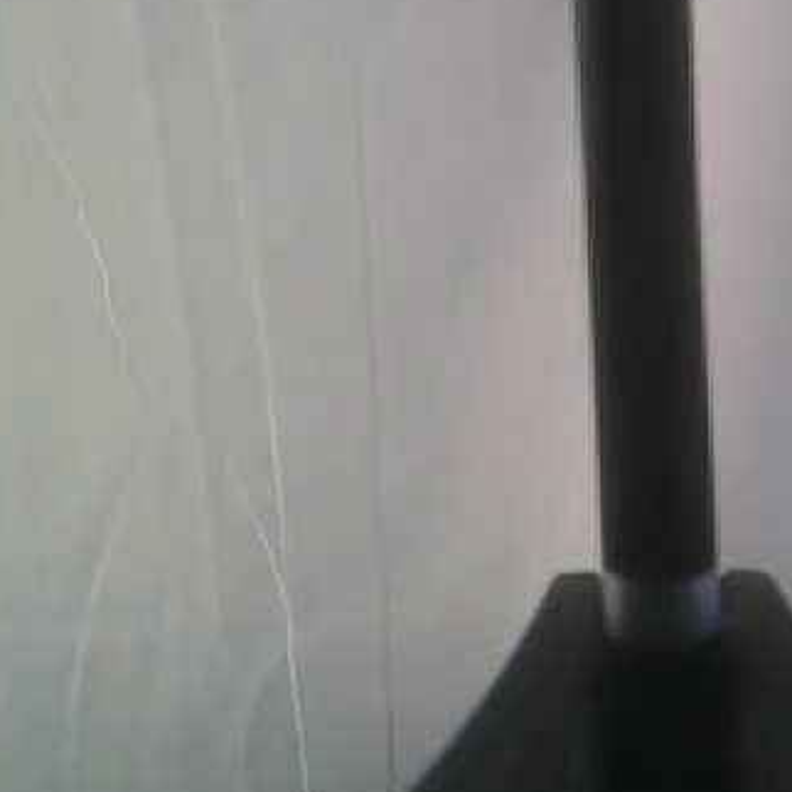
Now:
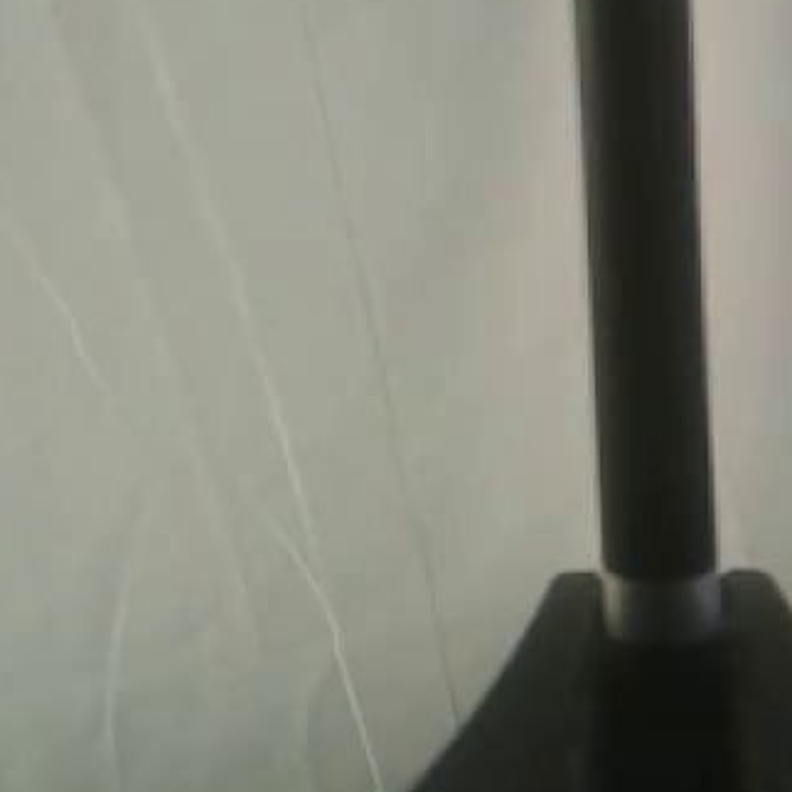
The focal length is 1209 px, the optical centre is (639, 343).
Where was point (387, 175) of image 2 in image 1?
[404, 186]
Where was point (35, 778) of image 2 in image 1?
[3, 714]
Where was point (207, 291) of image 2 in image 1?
[226, 272]
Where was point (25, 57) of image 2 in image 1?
[100, 27]
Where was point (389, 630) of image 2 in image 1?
[342, 635]
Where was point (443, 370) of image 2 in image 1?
[429, 385]
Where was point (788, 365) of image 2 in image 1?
[758, 437]
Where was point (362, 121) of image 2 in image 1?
[389, 130]
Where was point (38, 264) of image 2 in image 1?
[81, 222]
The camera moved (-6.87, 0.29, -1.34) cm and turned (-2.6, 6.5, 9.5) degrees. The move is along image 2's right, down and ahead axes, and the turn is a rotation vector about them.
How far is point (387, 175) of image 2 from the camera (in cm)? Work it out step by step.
Same point in image 1: (404, 186)
Lens distortion: small
Corrected for the turn = (404, 186) rotated by (2.6, -6.5, -9.5) degrees = (228, 179)
Disparity in x = 228 - 387 = -159 px
Pixels from centre = 228 - 639 = -411 px
Depth = (focal length * move right - pixels from centre * move ahead) / disparity = (1209 * (-6.87) - (-411) * (-1.34)) / (-159) = (-8305.83 - 550.74) / (-159) = -8856.57 / (-159) = 55.7 cm
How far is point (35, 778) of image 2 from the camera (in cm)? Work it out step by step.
Same point in image 1: (3, 714)
Lens distortion: too large to triangulate
Estimated depth ~ 68.4 cm
